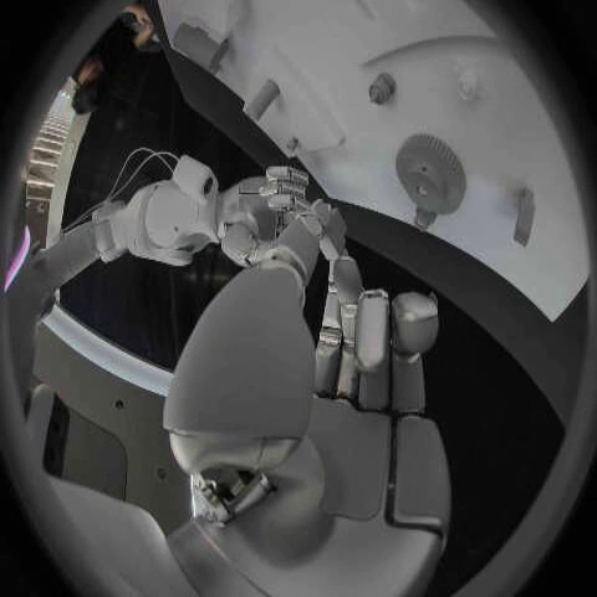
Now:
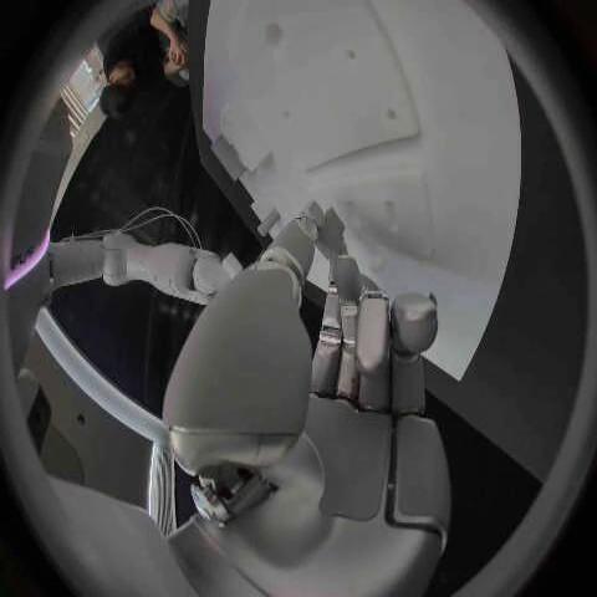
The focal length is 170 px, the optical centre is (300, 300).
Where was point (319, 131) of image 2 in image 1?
out of view
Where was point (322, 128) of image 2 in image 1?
out of view
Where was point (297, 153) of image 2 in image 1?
out of view
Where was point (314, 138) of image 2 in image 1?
out of view
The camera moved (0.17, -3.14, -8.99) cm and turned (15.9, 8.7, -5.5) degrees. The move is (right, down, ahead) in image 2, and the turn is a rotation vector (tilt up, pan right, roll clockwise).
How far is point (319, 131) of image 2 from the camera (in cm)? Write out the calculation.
In image 1: out of view, so can't triangulate
Estimated depth ≈ 10.2 cm
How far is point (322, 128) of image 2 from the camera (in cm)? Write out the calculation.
In image 1: out of view, so can't triangulate
Estimated depth ≈ 9.8 cm
